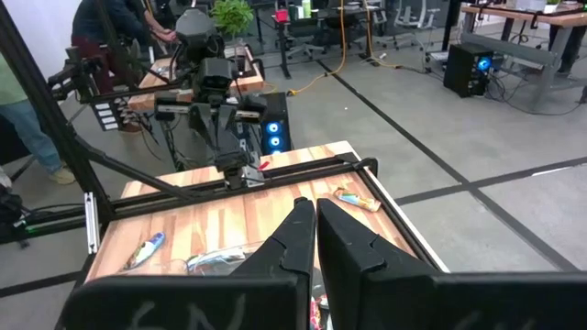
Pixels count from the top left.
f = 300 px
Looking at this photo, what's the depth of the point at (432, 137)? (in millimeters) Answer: 2718 millimeters
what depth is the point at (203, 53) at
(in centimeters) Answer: 52.8 centimeters
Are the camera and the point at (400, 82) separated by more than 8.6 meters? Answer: no
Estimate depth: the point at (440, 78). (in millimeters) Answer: 4006 millimeters
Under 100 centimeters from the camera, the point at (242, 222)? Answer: yes
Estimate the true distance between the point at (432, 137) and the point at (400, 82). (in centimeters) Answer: 153.0 centimeters
